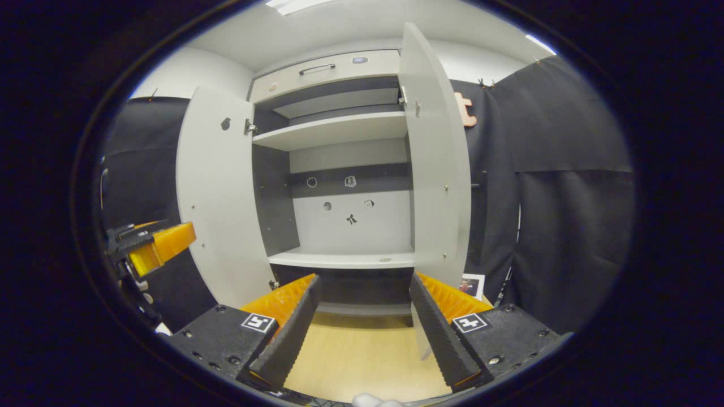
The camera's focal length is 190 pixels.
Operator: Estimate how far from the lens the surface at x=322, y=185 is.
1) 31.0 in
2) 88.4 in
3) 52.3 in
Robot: 1
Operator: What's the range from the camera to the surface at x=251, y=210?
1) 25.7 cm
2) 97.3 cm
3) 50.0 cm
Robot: 3
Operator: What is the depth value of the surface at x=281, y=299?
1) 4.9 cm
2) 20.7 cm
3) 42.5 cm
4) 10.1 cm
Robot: 4
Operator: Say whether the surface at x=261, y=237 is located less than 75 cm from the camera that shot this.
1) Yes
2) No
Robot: 1
